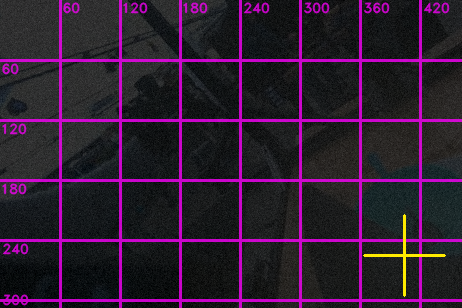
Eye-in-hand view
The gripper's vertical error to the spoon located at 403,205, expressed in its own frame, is 7 in down.
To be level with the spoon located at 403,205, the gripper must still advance 11 in.
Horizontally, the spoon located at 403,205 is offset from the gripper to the right.
